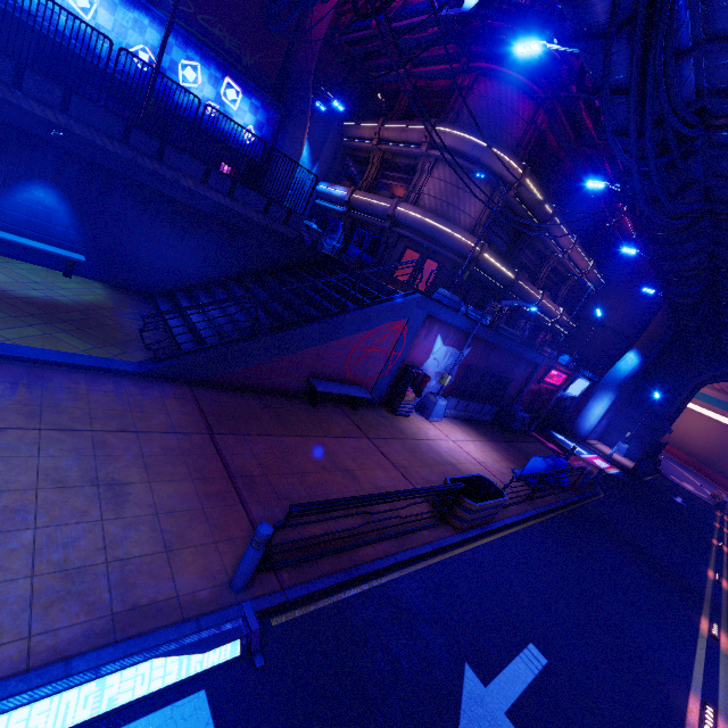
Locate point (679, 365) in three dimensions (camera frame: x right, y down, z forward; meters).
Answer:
(27.17, 0.15, 31.33)

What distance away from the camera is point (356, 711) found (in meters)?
4.54

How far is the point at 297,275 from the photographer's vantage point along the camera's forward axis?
15.8m

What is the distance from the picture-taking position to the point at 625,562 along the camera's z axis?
1230 centimetres

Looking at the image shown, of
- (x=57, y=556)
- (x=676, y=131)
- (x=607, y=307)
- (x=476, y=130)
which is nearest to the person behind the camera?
(x=57, y=556)

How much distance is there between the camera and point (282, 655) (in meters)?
4.73

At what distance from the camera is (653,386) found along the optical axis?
106 ft

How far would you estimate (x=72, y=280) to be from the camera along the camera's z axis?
11.8m

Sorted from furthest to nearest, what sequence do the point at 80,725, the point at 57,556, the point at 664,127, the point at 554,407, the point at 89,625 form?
1. the point at 554,407
2. the point at 664,127
3. the point at 57,556
4. the point at 89,625
5. the point at 80,725

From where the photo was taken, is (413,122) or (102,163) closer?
(102,163)

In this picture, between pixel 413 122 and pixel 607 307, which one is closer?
pixel 413 122

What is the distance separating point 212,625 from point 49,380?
584cm

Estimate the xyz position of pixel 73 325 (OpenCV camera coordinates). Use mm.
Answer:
(-7404, -971, 9273)

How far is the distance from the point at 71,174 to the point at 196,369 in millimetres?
7643

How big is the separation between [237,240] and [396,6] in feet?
55.1

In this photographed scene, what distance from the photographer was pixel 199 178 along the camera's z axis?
13102 millimetres

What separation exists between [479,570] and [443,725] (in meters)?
3.75

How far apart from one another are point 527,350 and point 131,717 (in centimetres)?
2058

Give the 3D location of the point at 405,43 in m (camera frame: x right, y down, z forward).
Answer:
(2.33, -17.98, 20.44)

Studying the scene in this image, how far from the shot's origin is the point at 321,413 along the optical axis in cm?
1155

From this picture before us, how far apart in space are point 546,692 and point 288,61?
27.2 meters

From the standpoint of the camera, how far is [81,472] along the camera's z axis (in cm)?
561

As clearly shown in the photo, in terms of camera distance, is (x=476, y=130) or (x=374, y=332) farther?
(x=476, y=130)
